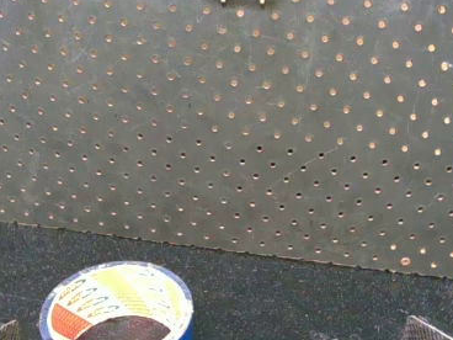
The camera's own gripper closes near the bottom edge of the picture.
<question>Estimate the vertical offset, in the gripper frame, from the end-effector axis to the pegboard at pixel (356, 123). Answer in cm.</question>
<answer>2.2 centimeters down</answer>
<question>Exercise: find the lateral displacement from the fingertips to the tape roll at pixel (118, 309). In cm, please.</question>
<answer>7.3 centimeters left</answer>
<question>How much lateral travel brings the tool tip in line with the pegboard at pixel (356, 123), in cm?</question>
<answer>10.7 centimeters right</answer>
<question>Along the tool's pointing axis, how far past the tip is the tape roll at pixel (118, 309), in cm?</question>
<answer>15.1 centimeters</answer>
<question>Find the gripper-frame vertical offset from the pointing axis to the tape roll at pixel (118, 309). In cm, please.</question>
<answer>13.9 centimeters down</answer>
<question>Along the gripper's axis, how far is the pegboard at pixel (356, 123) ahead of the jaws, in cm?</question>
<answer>23.5 centimeters</answer>
